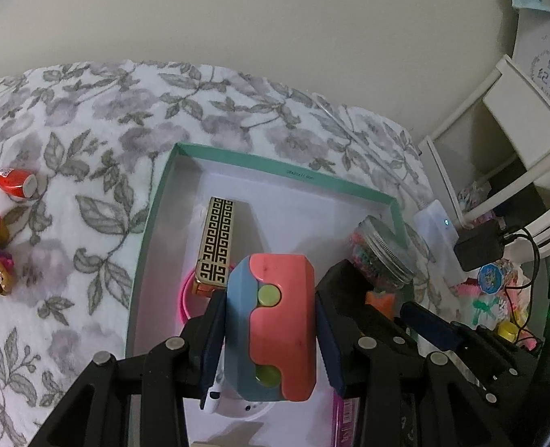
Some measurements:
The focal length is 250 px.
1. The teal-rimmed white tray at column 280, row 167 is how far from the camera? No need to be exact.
22 cm
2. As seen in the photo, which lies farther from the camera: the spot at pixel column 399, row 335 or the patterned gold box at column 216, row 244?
the patterned gold box at column 216, row 244
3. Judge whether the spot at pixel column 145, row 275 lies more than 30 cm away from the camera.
no
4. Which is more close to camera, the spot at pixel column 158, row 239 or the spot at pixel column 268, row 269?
the spot at pixel column 268, row 269
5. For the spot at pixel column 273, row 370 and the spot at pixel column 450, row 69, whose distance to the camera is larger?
the spot at pixel column 450, row 69
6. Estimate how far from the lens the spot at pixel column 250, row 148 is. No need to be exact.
25 cm
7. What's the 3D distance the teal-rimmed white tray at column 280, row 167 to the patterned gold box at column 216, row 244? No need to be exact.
10 cm
